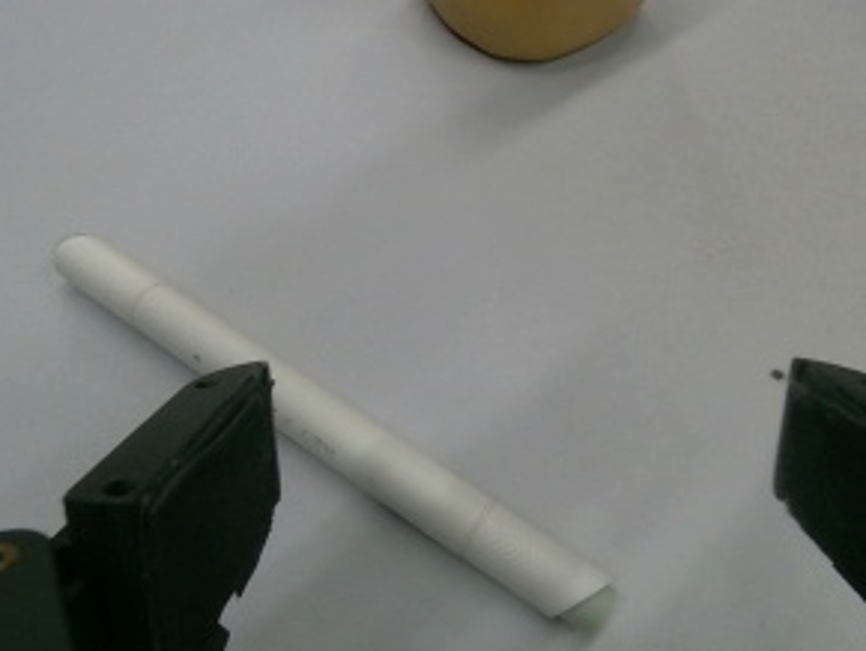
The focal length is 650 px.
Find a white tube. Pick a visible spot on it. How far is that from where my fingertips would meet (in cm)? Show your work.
Where the fingertips would meet: at (512, 401), depth ≈ 11.4 cm
White tube: at (437, 500), depth ≈ 12.7 cm
Ahead = object depth - fingertip depth = 12.7 - 11.4 = 1.3 cm
Right of the fingertips ≈ -1.4 cm
Down from the fingertips ≈ 2.0 cm
Total distance = √(ahead² + right² + down²) = √(1.3² + (-1.4)² + 2.0²) = 2.8 cm
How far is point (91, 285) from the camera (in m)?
0.15
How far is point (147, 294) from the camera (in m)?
0.14
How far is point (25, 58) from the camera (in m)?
0.20
